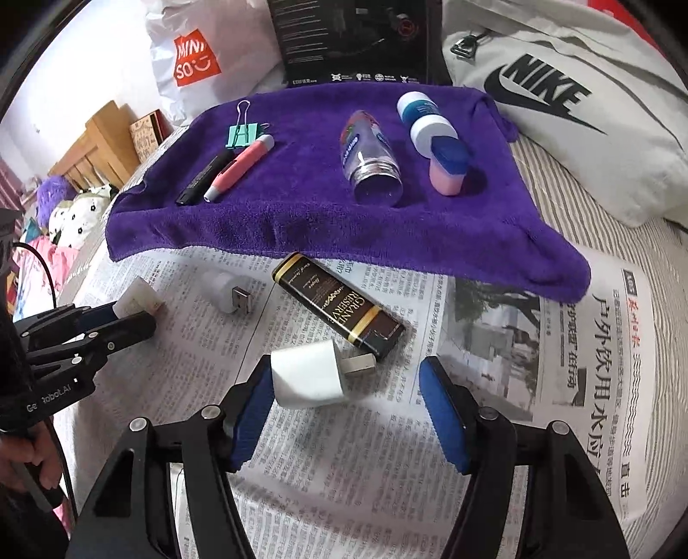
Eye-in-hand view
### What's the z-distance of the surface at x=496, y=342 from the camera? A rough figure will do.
approximately 5 in

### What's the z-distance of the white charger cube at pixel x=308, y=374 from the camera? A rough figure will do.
approximately 4 in

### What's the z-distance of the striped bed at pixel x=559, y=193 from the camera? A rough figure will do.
approximately 7 in

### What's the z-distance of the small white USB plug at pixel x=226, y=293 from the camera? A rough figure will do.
approximately 5 in

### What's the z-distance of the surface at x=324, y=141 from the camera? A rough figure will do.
approximately 8 in

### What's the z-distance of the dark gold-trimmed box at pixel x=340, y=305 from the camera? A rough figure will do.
approximately 5 in

